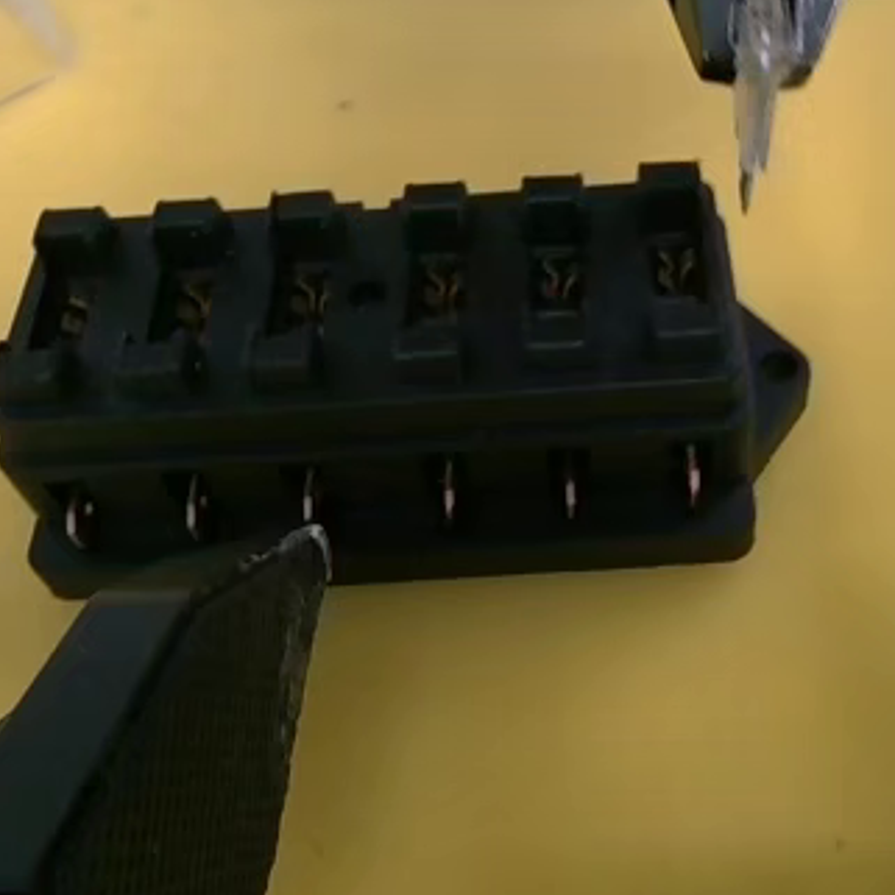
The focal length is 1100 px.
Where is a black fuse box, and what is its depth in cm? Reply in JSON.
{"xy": [525, 377], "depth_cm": 12.5}
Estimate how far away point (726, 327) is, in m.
0.13
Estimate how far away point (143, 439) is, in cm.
12.8
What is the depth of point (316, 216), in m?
0.14
